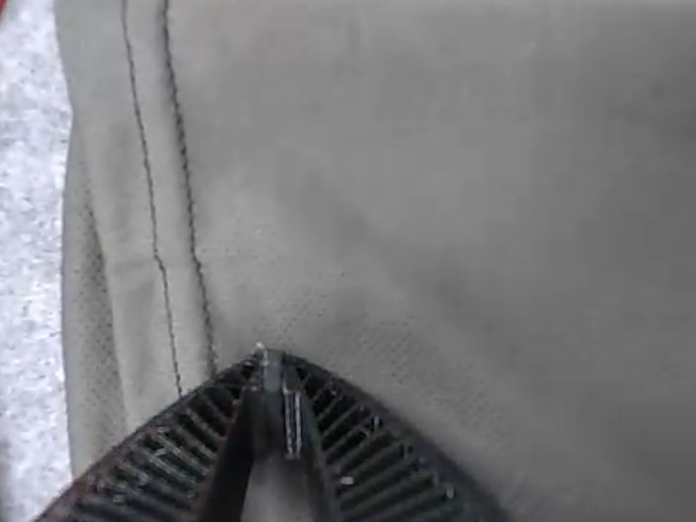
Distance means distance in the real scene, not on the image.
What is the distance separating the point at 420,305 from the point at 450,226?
0.017 m

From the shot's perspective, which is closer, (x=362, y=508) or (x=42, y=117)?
(x=362, y=508)

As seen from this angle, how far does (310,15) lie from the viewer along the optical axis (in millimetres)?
125

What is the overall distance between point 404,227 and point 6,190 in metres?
0.077

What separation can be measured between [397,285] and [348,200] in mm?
19

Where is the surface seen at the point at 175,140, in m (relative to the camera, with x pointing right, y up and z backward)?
(-0.035, 0.024, -0.131)

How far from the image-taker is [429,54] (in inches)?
4.96

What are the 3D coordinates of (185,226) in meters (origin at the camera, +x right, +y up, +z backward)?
(-0.033, 0.007, -0.133)

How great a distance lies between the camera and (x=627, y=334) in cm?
12.7

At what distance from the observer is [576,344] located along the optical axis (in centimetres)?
12.8

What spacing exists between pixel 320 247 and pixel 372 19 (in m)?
0.045

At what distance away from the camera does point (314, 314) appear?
0.434ft

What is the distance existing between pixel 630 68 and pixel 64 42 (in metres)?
0.102

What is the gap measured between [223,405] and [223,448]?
0.014 meters

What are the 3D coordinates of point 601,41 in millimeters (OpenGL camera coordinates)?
(46, 40, -123)

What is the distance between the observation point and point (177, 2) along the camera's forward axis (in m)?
0.116

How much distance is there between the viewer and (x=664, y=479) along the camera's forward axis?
0.422 ft

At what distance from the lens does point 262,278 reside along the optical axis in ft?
0.434

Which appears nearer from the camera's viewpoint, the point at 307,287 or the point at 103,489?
the point at 103,489

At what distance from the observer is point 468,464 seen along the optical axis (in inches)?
5.17
